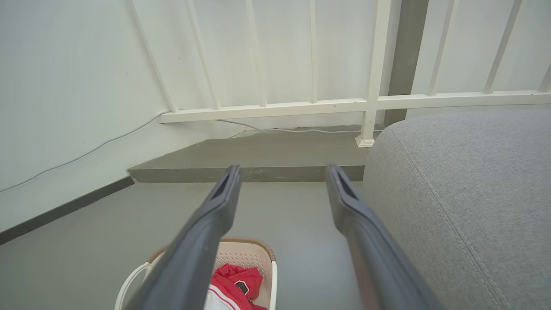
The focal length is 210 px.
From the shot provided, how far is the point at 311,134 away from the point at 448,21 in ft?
1.944

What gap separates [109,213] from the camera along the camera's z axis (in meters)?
0.792

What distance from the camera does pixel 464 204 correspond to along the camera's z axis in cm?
24.8

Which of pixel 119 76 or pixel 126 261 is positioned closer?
pixel 126 261

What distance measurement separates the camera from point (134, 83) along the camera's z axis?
79.9 cm

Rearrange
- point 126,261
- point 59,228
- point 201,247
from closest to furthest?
point 201,247 → point 126,261 → point 59,228

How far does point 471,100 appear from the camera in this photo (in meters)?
0.688

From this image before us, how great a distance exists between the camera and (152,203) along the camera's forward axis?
2.658ft

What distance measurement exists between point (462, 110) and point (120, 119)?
51.44 inches

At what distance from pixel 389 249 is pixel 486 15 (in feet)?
3.131

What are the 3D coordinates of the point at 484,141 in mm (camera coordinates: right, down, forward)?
(319, -18, 310)

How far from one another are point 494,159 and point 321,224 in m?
0.443

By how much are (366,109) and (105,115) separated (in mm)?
975

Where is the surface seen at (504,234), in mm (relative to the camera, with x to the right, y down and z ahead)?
(231, 82, 201)

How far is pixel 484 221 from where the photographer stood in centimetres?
22.1

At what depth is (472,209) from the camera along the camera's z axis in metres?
0.238

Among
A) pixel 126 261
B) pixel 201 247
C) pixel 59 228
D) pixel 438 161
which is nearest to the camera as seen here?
pixel 201 247

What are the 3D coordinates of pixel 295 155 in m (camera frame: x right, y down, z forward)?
(0.078, 0.005, 0.845)

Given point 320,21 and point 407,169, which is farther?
point 320,21

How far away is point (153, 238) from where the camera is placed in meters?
0.668

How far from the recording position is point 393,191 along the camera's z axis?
0.362 metres

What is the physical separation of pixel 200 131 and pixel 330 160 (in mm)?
642

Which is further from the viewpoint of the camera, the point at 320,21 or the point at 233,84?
the point at 233,84
